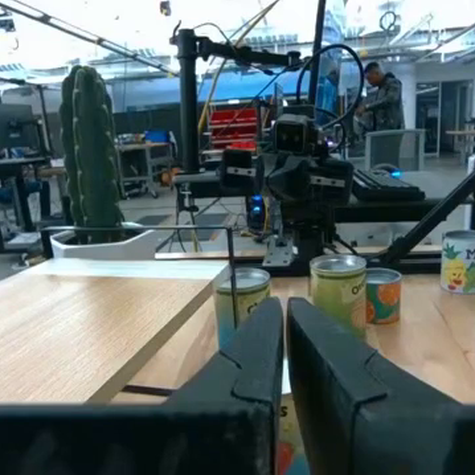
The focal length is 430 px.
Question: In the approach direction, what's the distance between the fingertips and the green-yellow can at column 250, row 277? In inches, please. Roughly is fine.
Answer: 12

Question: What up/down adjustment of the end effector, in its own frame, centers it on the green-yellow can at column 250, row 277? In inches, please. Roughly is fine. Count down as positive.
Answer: 5

